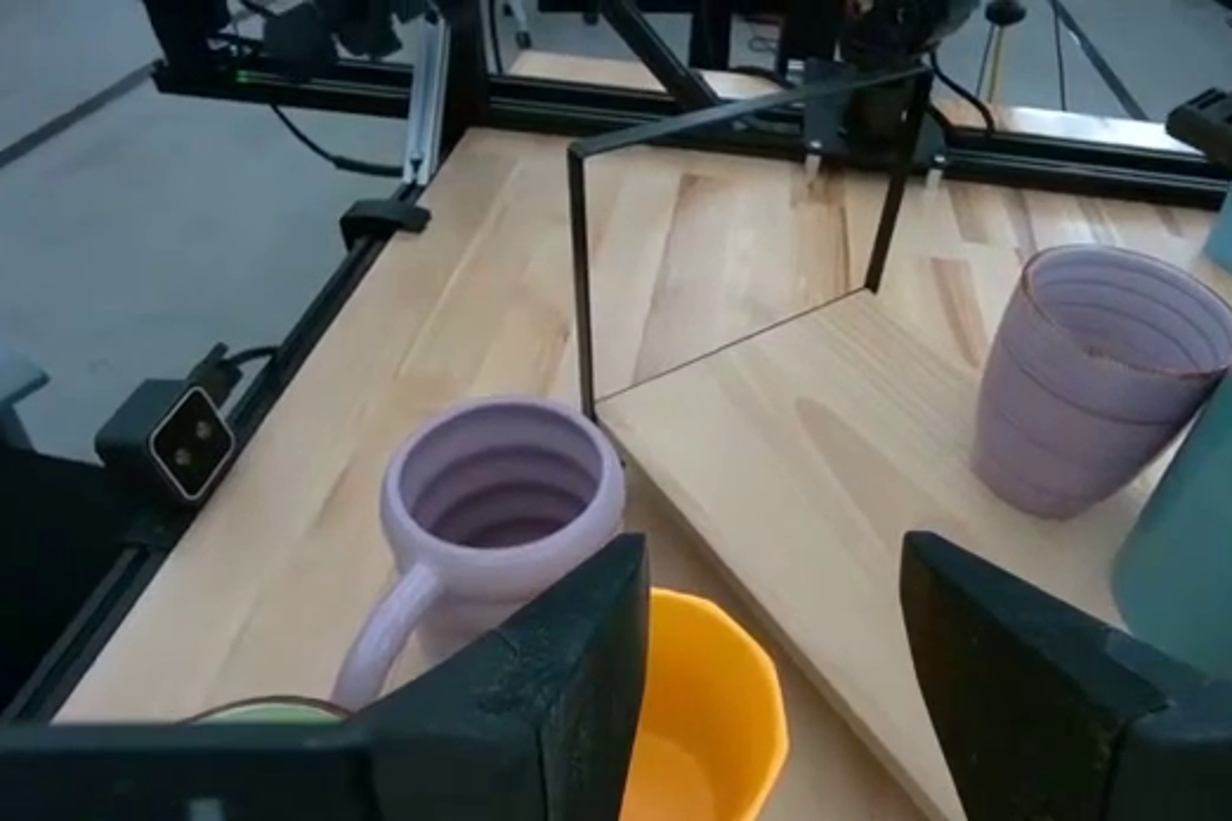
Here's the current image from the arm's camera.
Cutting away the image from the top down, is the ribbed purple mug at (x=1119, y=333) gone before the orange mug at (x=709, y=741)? Yes
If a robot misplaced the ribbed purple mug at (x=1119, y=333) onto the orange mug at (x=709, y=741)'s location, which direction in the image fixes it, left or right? Right
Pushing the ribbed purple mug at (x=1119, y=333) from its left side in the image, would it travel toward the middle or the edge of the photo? The edge
